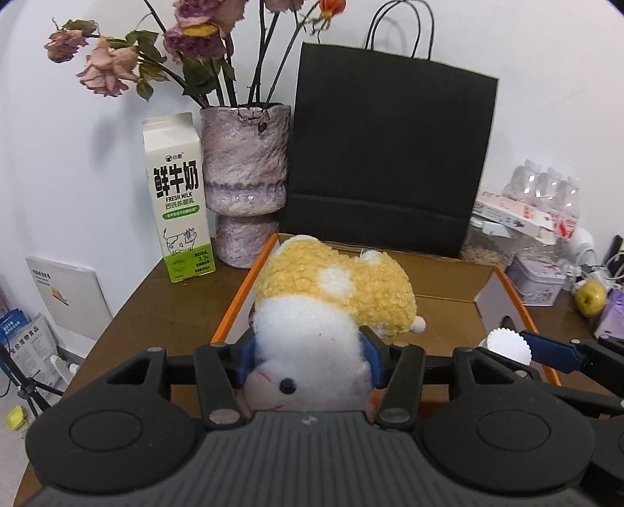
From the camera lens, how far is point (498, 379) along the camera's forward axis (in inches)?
2.91

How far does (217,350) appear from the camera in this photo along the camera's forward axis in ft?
0.329

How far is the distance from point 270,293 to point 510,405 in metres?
0.111

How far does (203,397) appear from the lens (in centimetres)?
6.6

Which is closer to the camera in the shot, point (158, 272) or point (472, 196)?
point (472, 196)

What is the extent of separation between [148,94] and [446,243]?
1.434 ft

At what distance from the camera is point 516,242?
0.374 metres

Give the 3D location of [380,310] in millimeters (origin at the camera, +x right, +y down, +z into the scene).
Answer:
(37, 27, 150)

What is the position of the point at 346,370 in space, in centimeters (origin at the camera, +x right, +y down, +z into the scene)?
(1.4, 4.3, 10.8)

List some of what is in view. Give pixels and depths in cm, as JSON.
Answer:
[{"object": "plush", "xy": [332, 308], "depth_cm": 13.1}]

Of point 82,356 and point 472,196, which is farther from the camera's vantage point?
point 82,356

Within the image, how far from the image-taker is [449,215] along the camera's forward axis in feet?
1.175

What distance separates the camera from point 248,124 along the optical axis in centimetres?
31.9

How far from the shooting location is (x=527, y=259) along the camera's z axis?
407 mm

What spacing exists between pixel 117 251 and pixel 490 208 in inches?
30.36

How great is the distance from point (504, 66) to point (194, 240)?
57.3cm

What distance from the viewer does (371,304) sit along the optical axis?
147mm

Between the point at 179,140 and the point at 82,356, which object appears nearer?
the point at 179,140
